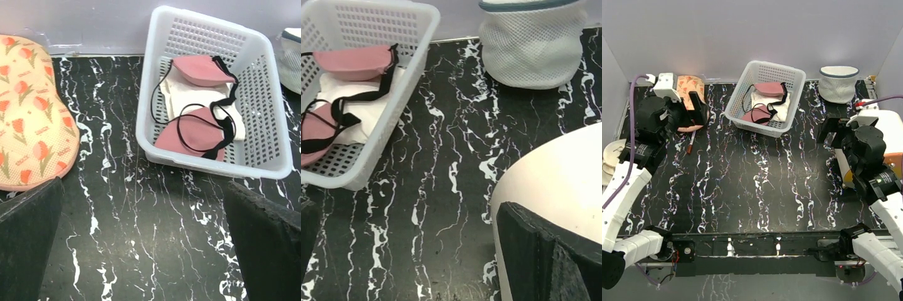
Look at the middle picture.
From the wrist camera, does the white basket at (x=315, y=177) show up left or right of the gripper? left
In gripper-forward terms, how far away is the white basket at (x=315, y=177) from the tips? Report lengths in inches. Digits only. 5.9
